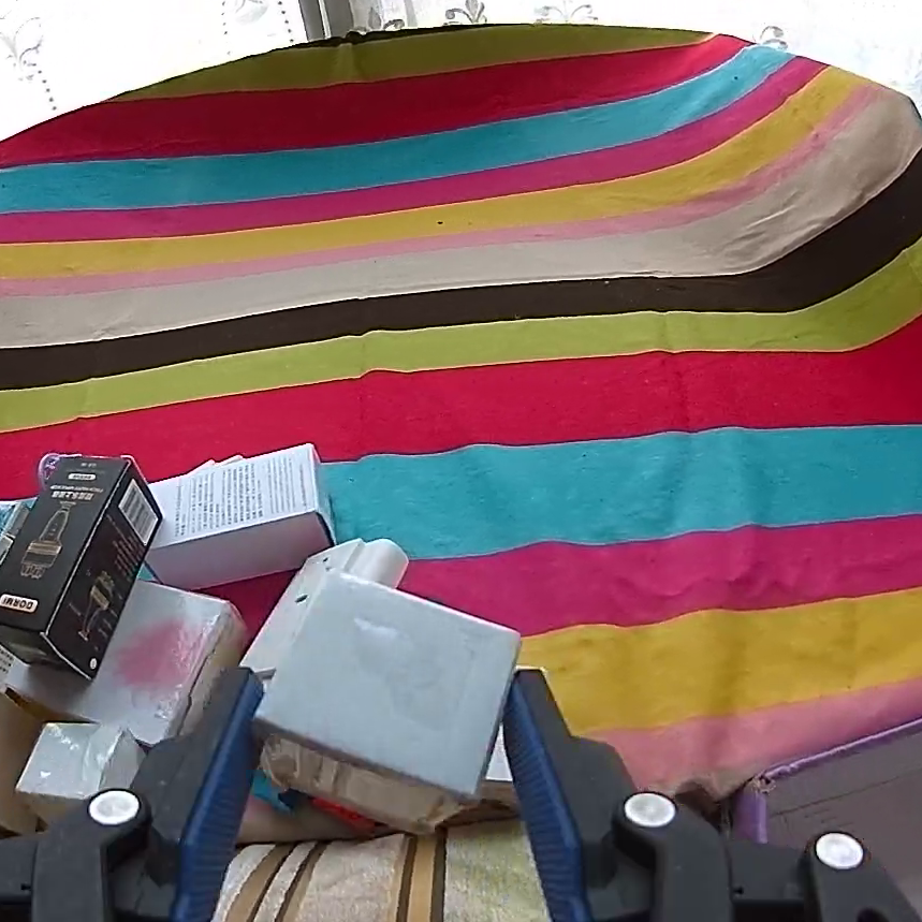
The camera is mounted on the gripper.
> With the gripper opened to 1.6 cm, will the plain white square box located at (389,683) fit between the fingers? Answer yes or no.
no
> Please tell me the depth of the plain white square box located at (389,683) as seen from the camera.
Looks like 10.6 cm.
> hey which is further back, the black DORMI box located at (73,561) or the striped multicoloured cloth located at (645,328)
Looks like the striped multicoloured cloth.
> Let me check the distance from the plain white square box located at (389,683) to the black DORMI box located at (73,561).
That's roughly 16.6 cm.
